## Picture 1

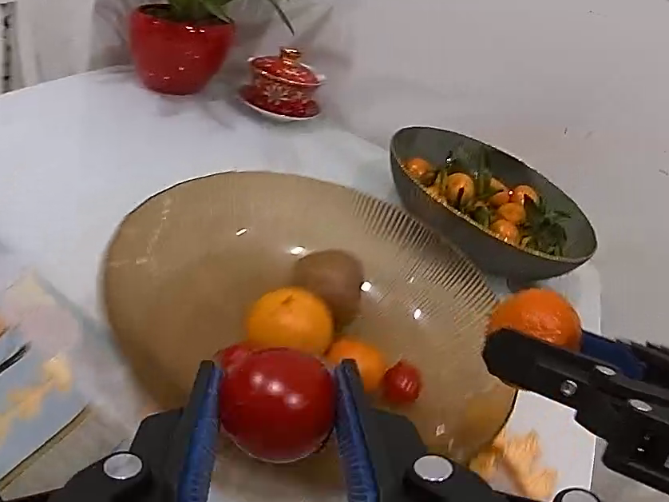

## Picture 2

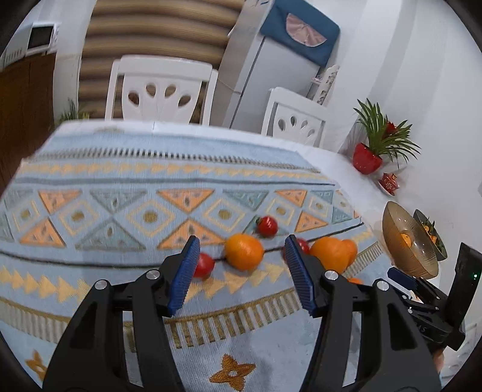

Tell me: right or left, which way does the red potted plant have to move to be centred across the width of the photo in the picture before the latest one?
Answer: right
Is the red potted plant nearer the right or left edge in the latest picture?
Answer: right
